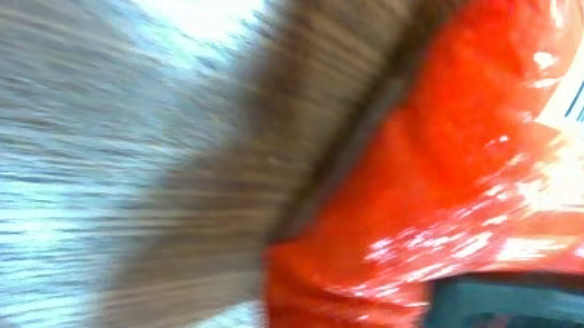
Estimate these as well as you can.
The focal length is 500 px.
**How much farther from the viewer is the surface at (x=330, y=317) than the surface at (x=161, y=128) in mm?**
26 mm.

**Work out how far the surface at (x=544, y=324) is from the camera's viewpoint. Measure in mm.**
124 mm.

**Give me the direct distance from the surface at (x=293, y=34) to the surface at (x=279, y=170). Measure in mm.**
33 mm.

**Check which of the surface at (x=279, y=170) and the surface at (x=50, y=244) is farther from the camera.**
The surface at (x=279, y=170).

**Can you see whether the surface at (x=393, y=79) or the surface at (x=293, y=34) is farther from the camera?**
The surface at (x=393, y=79).

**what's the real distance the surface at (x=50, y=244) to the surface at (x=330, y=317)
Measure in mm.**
59 mm.

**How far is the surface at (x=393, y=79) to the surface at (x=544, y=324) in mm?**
74 mm.

